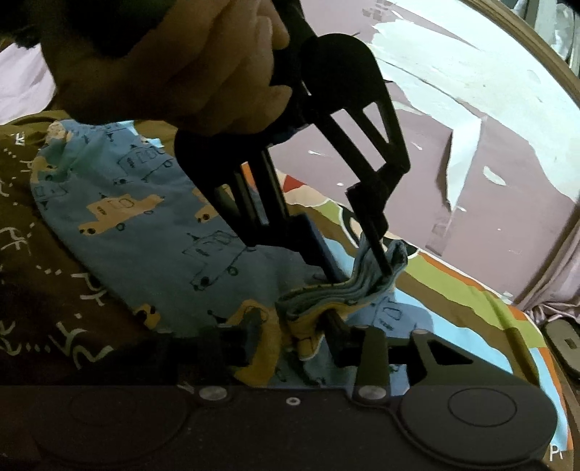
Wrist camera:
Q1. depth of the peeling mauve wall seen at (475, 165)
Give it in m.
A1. 0.435 m

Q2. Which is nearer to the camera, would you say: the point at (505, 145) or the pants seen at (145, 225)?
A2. the pants seen at (145, 225)

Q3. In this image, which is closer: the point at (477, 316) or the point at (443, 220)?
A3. the point at (477, 316)

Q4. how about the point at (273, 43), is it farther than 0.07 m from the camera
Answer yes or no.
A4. yes

